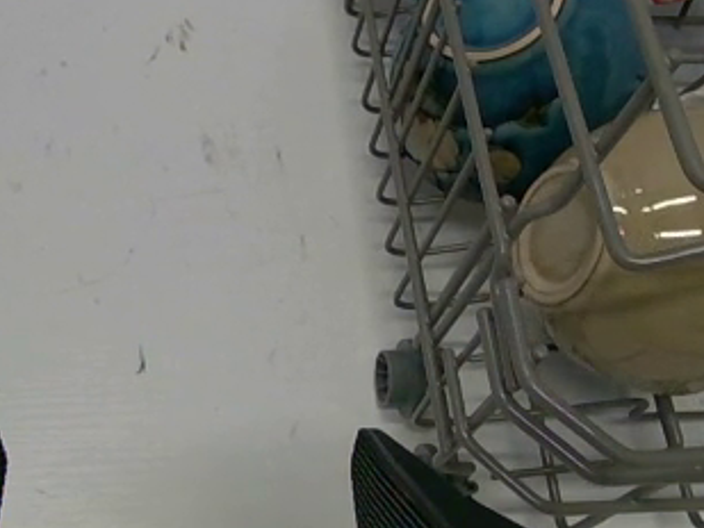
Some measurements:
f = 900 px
i need the depth for the point at x=108, y=328
Tell me briefly.
Roughly 42.7cm from the viewpoint.
How much distance separates the camera from the point at x=274, y=3? Answer in a sentence.
The depth is 56.3cm.
Going by depth from the camera, is the point at x=434, y=28 the nearer one relative to the point at x=390, y=187? Answer yes or no.
yes
Let me know the depth of the point at x=614, y=87. Answer in a sentence.
The depth is 40.2cm.
Next, the distance between the point at x=240, y=351 and the point at x=390, y=187. Tell me briefly.
Looks like 13.2cm.
Farther one, the point at x=240, y=351 or the point at x=217, y=33? Answer in a sentence.
It's the point at x=217, y=33.
The point at x=434, y=28 from the point at x=274, y=3, distance? Tell me briefly.
About 19.6cm apart.
